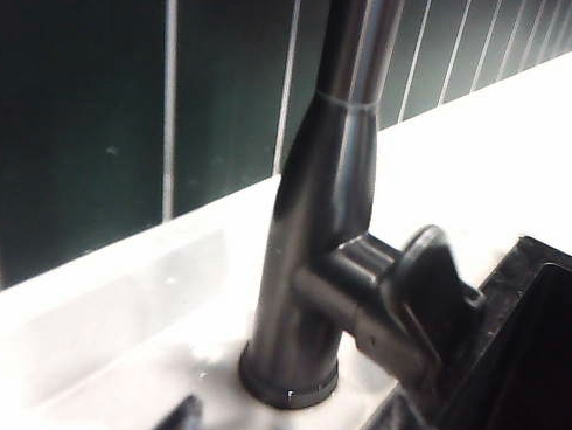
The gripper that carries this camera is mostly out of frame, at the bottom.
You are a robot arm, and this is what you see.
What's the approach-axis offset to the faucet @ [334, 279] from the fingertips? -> 0.099 m in the pointing direction.
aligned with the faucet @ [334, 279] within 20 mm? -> no
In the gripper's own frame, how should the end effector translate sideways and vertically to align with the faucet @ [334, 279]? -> Shift 0.003 m right and 0.045 m down.
